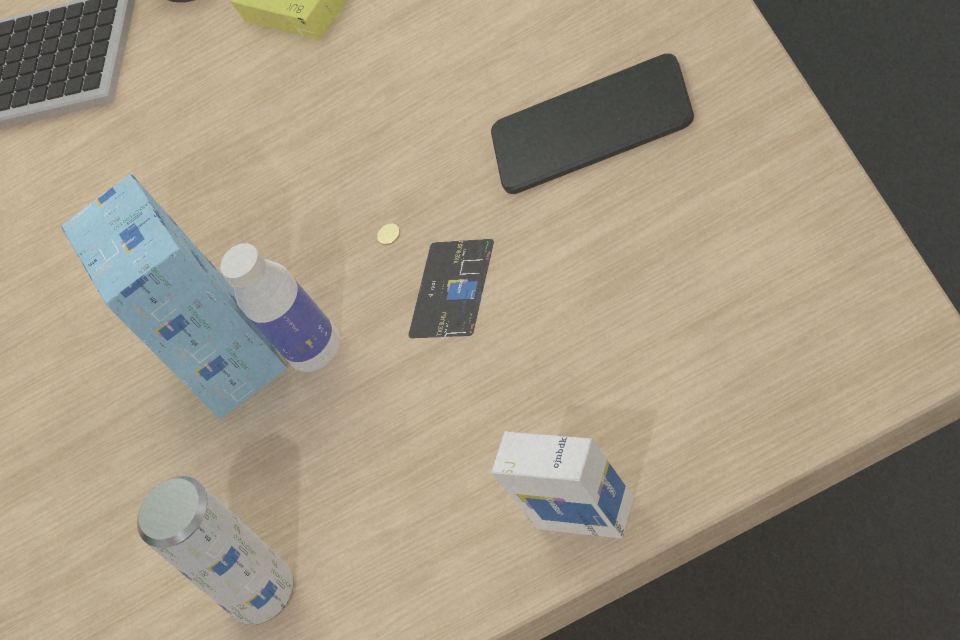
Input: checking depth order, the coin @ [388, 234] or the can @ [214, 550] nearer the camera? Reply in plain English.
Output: The can.
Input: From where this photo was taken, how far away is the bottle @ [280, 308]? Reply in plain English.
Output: Maybe 1.44 m.
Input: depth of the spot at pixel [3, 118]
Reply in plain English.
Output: I'd estimate 1.79 m.
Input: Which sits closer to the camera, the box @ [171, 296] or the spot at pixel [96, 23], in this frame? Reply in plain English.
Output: The box @ [171, 296] sits closer.
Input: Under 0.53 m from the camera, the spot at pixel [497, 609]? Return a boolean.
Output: False
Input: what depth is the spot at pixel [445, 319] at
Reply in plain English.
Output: About 1.48 m from the camera.
